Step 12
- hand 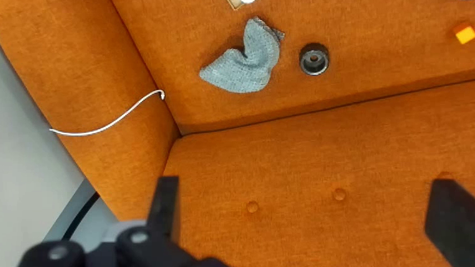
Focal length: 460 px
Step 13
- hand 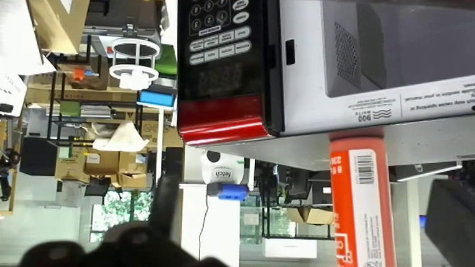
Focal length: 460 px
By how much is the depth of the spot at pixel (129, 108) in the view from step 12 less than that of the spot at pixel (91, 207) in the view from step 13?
3881 millimeters
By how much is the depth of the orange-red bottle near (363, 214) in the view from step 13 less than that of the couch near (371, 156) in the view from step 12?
487 millimeters
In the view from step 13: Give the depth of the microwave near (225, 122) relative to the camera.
412 millimeters
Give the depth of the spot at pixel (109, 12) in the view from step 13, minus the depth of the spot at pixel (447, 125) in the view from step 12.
1709 millimeters
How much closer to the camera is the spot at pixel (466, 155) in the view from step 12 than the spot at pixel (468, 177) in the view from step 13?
4228 millimeters
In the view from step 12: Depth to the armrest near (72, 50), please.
901 millimeters
